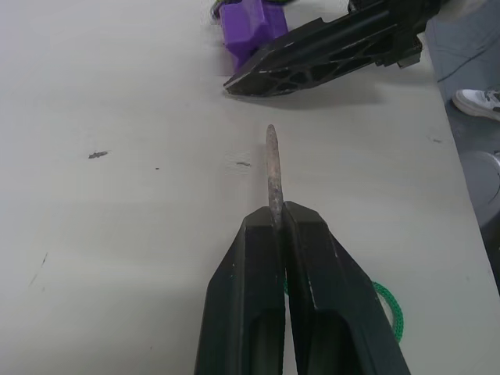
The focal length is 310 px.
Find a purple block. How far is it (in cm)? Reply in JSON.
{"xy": [252, 23], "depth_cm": 13.9}
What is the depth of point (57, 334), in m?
0.09
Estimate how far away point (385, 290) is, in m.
0.11
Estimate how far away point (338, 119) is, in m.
0.15
